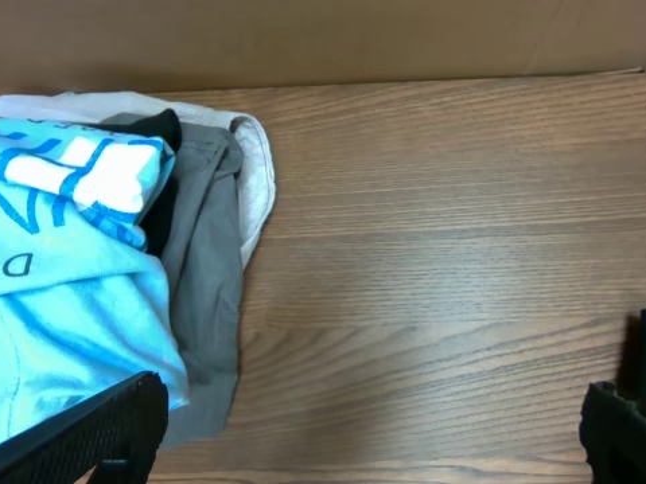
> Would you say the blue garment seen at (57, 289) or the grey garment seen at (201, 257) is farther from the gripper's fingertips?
the grey garment
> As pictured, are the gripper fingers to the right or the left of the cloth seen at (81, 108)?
right
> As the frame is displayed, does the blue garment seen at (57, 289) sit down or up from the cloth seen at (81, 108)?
down
